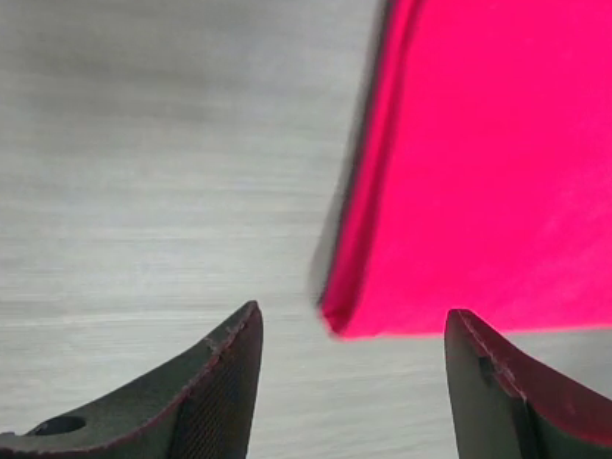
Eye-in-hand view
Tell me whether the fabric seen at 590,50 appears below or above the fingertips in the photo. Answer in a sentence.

The fabric seen at 590,50 appears above the fingertips in the photo.

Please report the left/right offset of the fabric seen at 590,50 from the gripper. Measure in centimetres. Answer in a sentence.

Seen from the wrist camera, the fabric seen at 590,50 is offset from the fingertips by 9.5 centimeters right.

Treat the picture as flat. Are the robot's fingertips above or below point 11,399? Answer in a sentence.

The robot's fingertips appear above point 11,399 in the picture.

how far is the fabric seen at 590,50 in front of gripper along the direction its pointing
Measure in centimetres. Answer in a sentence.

Moving straight along its axis, the tool tip reaches the level of the fabric seen at 590,50 after 12.8 centimeters.

